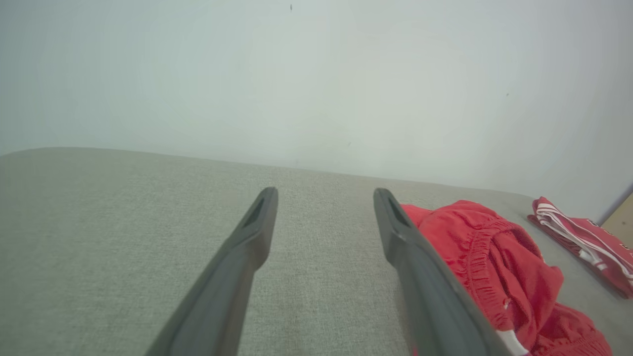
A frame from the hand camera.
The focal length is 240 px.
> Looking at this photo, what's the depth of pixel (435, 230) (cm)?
24.5
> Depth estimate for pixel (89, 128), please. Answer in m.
0.471
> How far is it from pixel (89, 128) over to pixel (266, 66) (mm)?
391
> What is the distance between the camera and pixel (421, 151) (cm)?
64.2
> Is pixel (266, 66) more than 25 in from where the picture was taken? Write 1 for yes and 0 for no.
0
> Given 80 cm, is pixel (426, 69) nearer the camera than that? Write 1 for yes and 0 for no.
1
